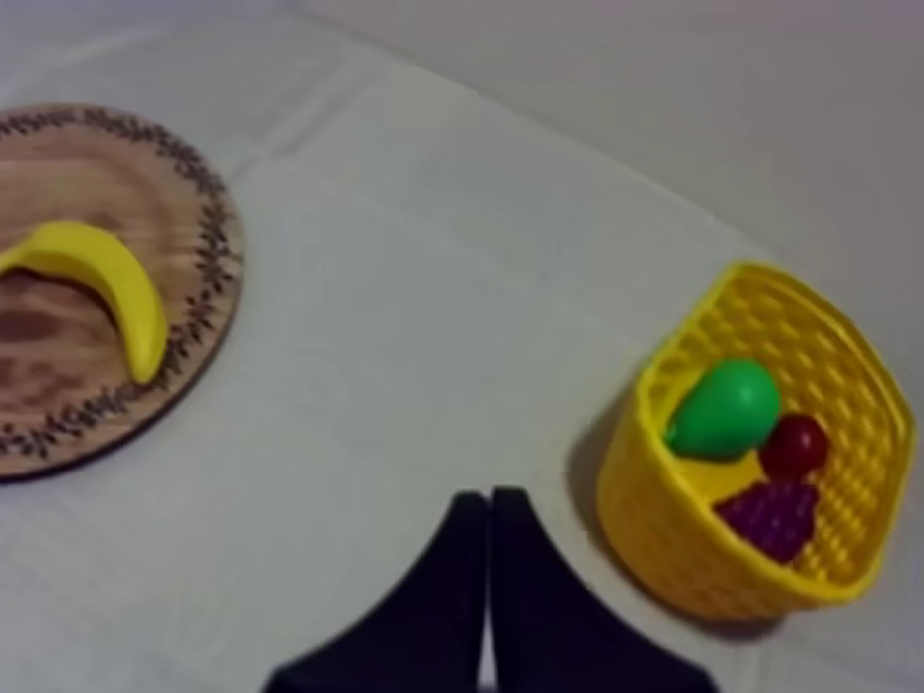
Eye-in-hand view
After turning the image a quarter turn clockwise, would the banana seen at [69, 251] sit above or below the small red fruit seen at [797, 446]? above
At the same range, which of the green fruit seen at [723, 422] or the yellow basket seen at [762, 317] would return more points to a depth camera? the yellow basket
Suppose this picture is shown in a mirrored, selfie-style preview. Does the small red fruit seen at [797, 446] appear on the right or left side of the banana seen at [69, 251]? left
